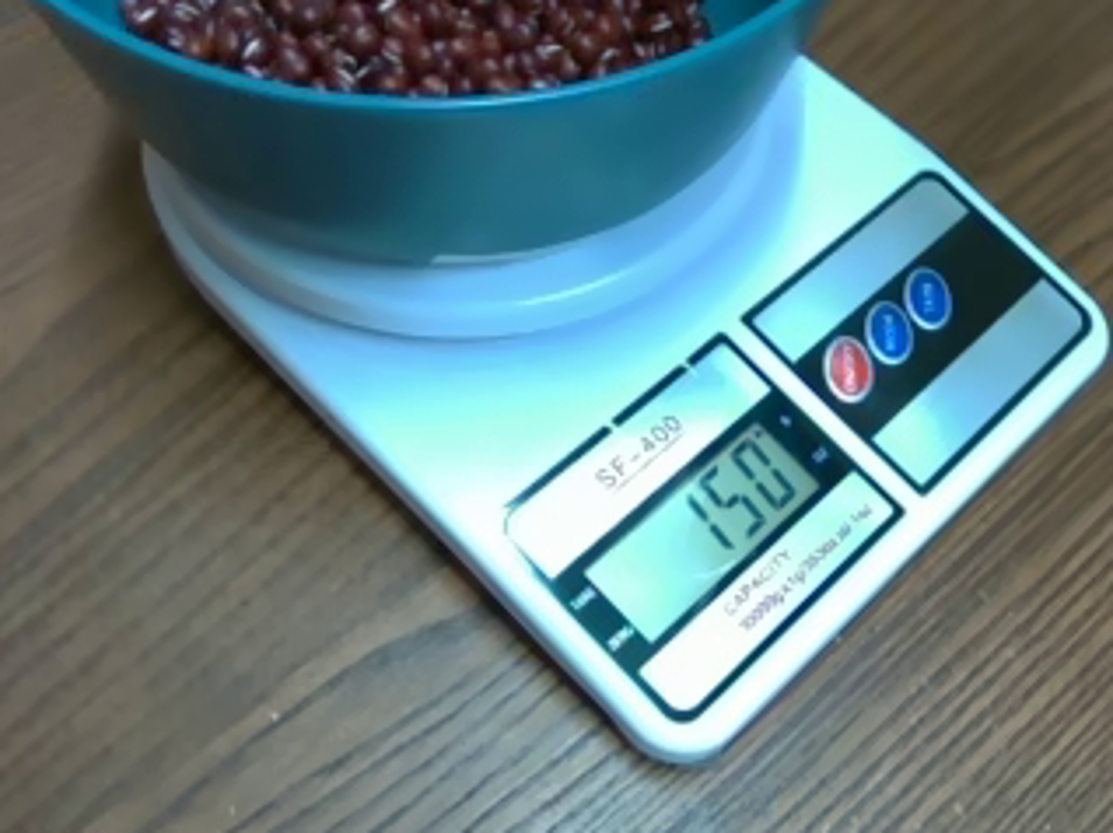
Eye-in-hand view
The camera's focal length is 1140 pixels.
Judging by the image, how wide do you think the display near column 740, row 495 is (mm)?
20 millimetres
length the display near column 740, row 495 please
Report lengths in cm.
About 4.8 centimetres, I think.
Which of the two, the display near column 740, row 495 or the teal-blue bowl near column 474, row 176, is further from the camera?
The display is the farther one.
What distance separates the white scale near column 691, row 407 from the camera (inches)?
Maybe 9.5 inches.
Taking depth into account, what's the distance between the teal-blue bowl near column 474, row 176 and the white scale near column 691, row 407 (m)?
roughly 0.075 metres
